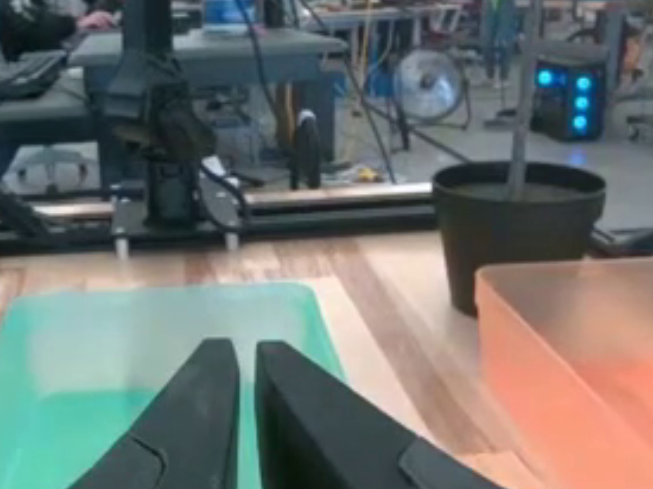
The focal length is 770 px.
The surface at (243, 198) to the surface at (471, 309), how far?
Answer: About 10.8 in
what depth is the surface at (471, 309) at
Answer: About 24.0 in
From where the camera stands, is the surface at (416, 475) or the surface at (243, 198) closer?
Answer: The surface at (416, 475)
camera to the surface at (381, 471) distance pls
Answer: About 2.7 in
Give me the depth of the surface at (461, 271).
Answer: About 23.7 in
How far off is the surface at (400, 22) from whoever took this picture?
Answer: About 176.5 in
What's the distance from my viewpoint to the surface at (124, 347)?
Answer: About 18.7 in
